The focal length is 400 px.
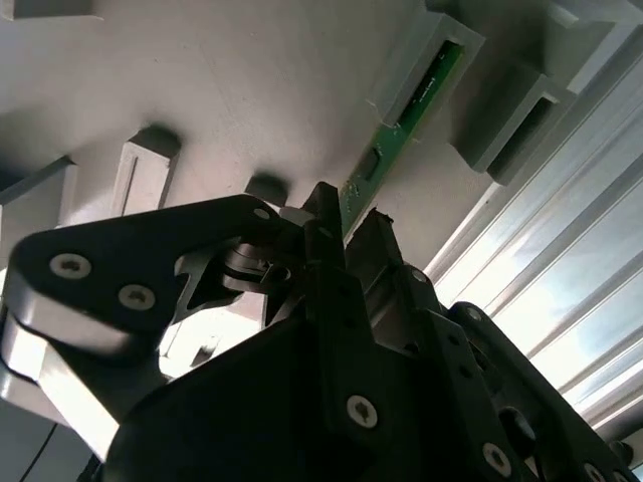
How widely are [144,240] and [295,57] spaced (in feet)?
0.294

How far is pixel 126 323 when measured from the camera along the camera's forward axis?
67mm

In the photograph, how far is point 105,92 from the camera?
0.488 feet

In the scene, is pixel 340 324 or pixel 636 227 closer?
pixel 340 324

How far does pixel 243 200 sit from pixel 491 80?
10.0 cm

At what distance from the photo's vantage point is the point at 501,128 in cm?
12.9

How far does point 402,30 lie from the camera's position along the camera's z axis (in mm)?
135

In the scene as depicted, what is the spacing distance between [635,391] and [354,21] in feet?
0.868

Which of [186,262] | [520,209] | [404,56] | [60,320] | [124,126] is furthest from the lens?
[520,209]

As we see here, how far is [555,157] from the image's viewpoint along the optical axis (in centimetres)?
16.2

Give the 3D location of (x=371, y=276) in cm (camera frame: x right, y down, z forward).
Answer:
(1.7, 1.3, 13.2)

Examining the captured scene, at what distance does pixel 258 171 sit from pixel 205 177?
0.074ft

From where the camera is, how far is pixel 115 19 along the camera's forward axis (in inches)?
5.33

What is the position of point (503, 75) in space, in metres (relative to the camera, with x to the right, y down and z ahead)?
(0.066, -0.058, 0.141)

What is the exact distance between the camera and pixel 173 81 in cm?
14.6

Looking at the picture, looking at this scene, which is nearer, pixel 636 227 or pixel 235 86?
pixel 235 86

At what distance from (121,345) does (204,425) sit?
0.067 feet

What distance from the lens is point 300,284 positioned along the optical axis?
0.108 metres

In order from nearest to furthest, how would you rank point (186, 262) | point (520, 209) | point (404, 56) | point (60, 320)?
point (60, 320) < point (186, 262) < point (404, 56) < point (520, 209)

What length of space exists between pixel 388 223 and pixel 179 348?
0.502 feet

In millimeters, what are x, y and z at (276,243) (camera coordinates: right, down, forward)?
(-13, 2, 116)

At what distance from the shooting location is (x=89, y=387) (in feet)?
0.212

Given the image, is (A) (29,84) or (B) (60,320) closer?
(B) (60,320)
